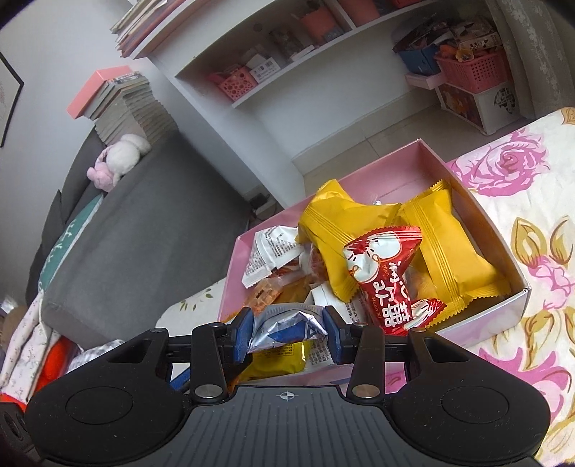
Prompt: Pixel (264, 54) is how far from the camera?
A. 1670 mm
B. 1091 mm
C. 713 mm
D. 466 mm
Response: C. 713 mm

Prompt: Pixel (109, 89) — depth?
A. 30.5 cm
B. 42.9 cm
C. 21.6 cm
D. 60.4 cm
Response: D. 60.4 cm

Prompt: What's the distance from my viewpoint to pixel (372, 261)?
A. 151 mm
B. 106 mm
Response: A. 151 mm

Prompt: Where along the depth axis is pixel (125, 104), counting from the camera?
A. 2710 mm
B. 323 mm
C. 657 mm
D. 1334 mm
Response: C. 657 mm

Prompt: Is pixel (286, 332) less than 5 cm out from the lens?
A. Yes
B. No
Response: B. No

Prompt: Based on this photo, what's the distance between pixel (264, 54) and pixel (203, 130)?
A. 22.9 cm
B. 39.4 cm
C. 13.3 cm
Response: B. 39.4 cm

